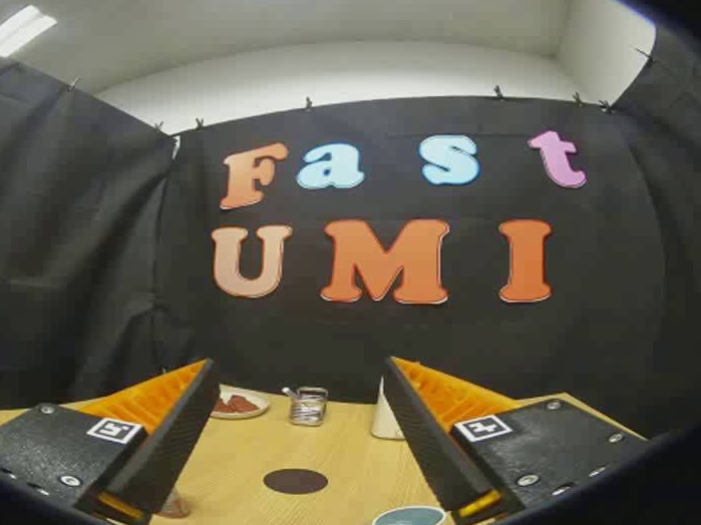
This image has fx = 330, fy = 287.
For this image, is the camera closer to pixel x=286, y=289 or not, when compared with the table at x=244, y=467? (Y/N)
N
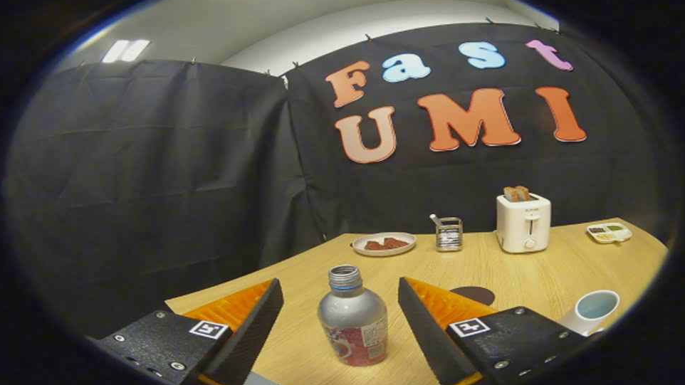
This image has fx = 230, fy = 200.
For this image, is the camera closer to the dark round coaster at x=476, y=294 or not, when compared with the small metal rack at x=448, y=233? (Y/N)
Y
